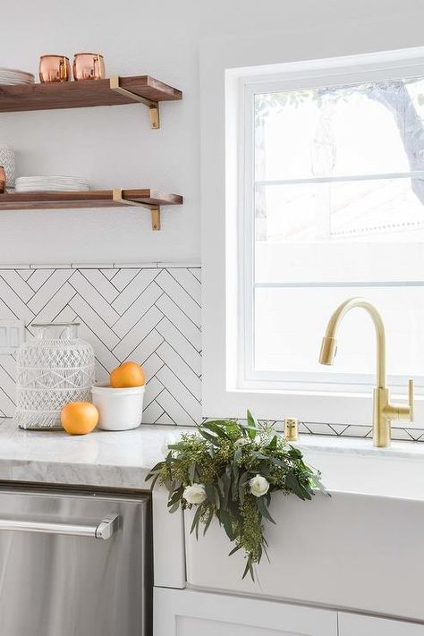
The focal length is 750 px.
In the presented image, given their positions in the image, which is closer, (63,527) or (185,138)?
(63,527)

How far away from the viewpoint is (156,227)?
2.24 m

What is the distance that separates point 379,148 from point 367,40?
293 mm

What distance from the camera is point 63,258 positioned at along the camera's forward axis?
2359 mm

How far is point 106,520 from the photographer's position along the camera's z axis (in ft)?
5.48

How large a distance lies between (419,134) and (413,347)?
593mm

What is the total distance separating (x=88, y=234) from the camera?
233cm

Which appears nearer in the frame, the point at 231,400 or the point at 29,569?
the point at 29,569

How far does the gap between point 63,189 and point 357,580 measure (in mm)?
1293

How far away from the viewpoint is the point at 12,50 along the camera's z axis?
2359 millimetres

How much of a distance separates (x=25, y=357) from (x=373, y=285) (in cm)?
102

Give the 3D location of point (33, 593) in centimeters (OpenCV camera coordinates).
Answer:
(-41, 63, 173)

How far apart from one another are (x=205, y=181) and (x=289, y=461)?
0.92 metres

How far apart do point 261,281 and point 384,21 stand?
79 centimetres

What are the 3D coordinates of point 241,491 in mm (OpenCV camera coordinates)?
(60, 360, 1565)

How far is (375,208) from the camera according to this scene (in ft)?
7.07

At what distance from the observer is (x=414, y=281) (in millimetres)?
2115

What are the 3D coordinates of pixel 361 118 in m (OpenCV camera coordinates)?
(0.43, -0.57, 2.15)

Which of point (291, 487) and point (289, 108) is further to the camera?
point (289, 108)

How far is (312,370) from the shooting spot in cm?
223

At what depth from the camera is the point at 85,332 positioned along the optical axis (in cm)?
235
